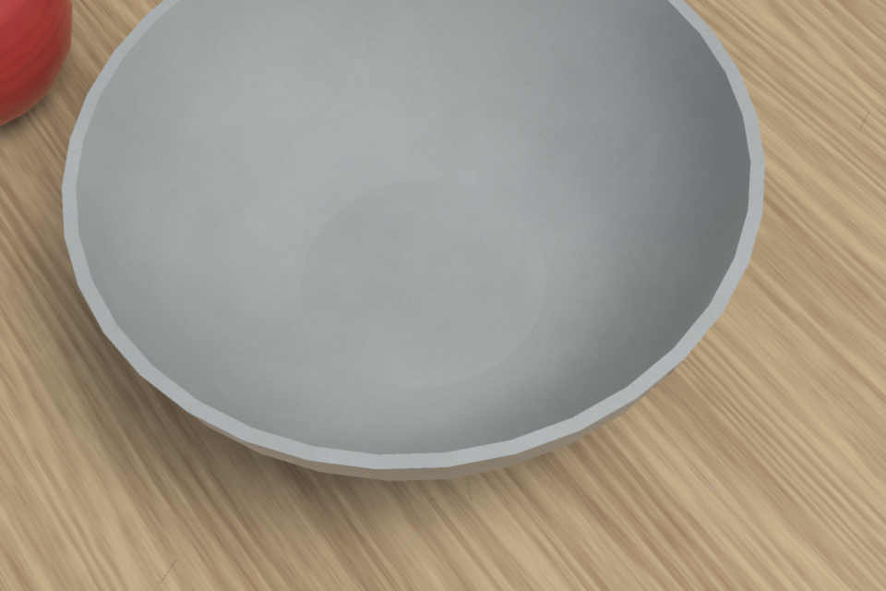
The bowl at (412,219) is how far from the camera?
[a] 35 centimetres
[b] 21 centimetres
a

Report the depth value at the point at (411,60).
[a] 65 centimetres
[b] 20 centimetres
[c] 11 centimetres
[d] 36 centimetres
d

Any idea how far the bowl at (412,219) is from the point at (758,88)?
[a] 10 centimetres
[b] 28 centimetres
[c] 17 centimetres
a

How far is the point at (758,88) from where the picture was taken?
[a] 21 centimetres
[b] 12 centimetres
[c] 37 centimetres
c

